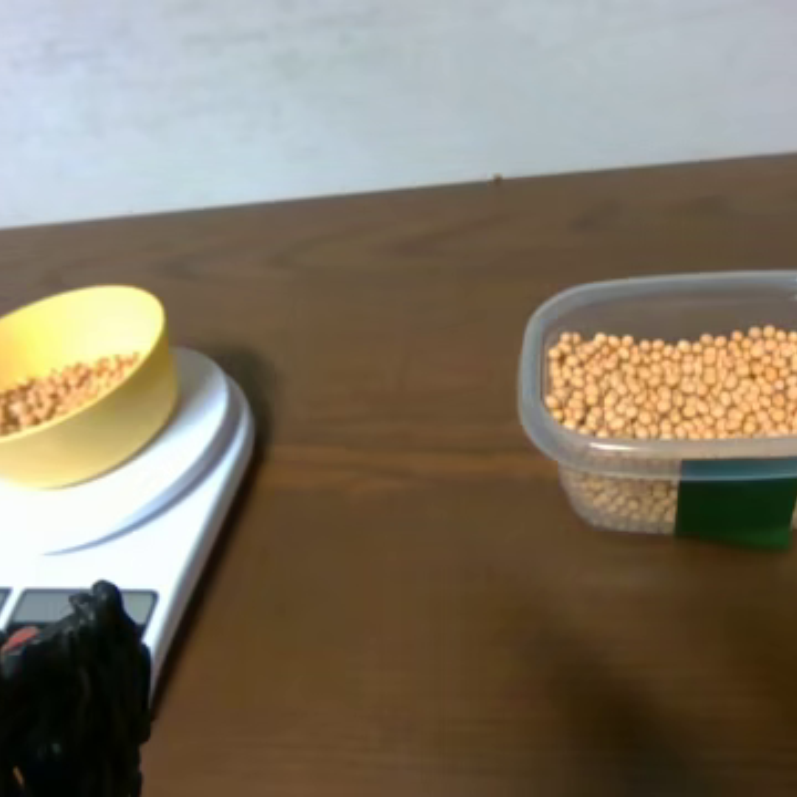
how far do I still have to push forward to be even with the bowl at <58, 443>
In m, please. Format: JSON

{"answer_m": 0.201}

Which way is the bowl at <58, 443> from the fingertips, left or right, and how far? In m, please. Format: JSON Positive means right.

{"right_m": -0.185}

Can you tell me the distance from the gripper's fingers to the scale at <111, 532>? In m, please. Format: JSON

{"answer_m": 0.290}

